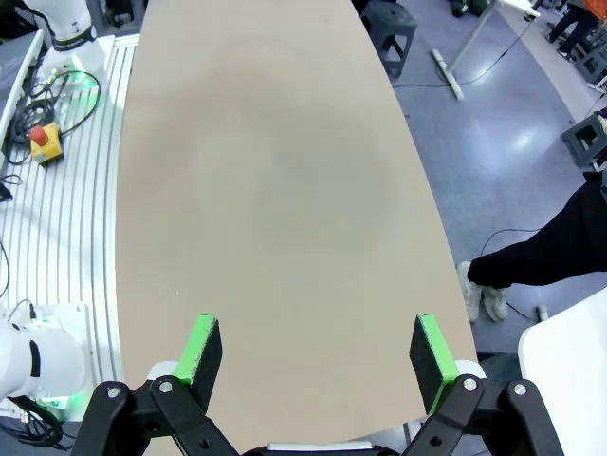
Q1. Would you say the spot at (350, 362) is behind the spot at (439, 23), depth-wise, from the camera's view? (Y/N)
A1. N

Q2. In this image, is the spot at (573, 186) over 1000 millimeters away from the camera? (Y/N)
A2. Y

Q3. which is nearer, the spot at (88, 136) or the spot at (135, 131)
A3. the spot at (135, 131)

